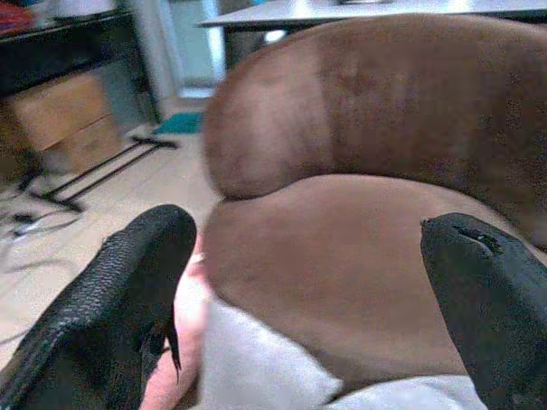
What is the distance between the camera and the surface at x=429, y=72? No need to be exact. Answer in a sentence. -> The surface at x=429, y=72 lies at roughly 84cm from the camera.
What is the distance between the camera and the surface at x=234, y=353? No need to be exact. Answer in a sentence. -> The surface at x=234, y=353 lies at roughly 59cm from the camera.
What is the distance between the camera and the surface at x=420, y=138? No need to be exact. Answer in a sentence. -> The surface at x=420, y=138 lies at roughly 87cm from the camera.
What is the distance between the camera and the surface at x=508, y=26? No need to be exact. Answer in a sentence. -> The surface at x=508, y=26 lies at roughly 80cm from the camera.
